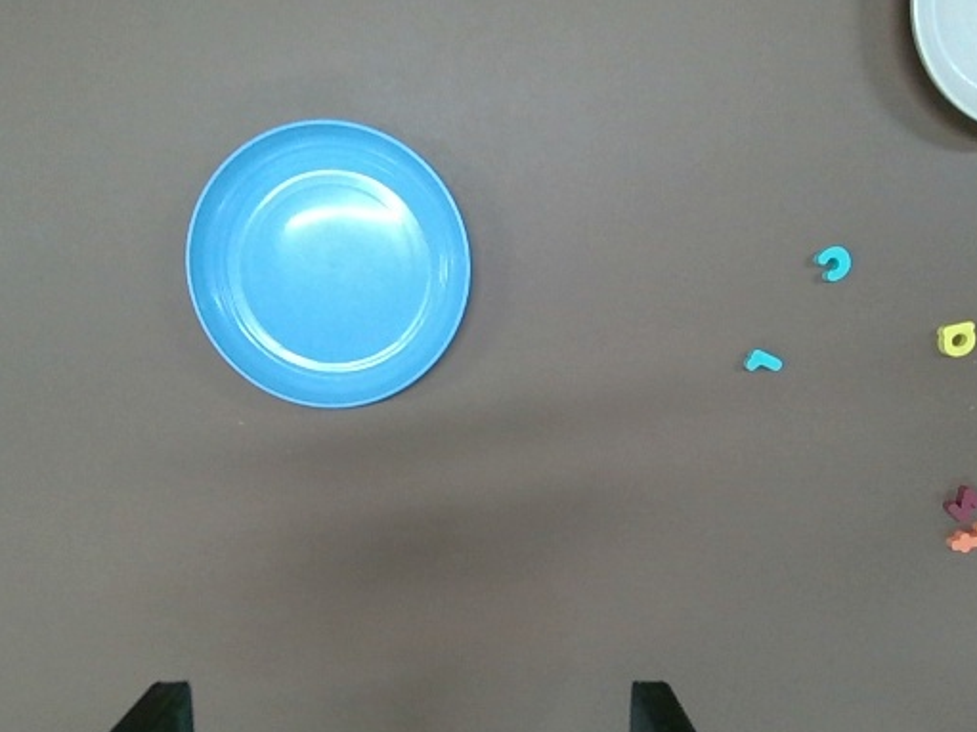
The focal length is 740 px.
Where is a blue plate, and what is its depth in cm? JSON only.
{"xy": [329, 264], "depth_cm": 53.3}
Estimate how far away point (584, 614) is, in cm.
60.2
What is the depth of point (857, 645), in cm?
61.6
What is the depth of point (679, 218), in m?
0.538
